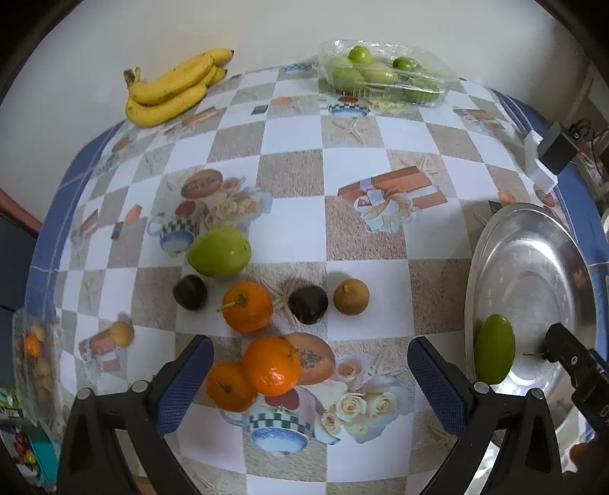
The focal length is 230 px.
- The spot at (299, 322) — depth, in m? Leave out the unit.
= 0.170
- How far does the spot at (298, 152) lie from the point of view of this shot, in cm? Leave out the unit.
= 21.8
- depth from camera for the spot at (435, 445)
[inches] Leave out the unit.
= 4.9
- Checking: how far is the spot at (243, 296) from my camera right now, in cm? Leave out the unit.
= 14.9
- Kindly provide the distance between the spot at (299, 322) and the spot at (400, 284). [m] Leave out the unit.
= 0.082
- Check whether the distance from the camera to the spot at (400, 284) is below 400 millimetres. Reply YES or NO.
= YES
